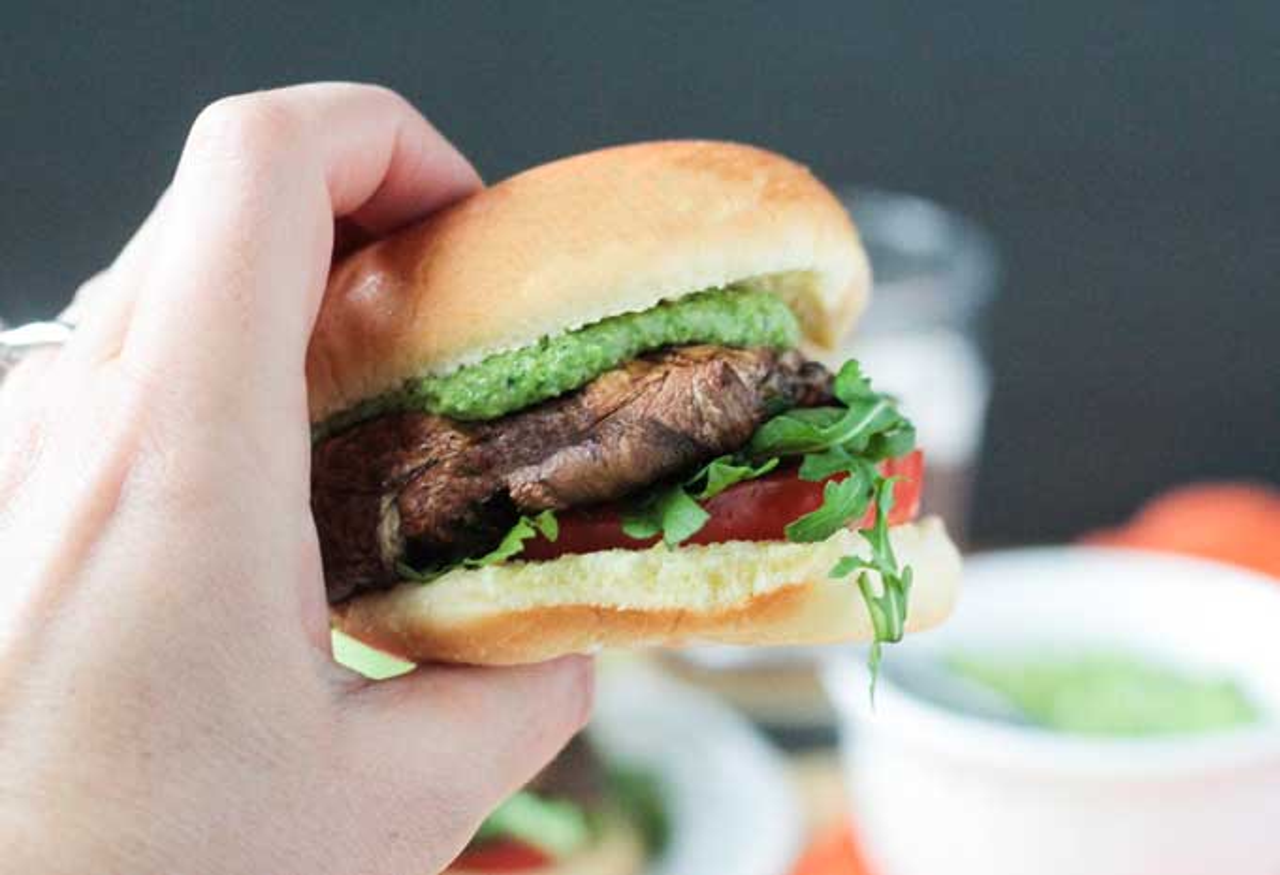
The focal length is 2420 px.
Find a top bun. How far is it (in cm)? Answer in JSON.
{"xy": [582, 262], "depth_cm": 34.2}
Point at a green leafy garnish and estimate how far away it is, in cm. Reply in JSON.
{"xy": [887, 572], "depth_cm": 33.7}
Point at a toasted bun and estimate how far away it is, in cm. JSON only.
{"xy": [652, 597], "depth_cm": 33.9}
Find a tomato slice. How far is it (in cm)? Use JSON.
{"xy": [733, 514], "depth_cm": 34.3}
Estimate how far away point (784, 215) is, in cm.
35.5
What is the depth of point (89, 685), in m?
0.29
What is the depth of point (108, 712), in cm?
28.9
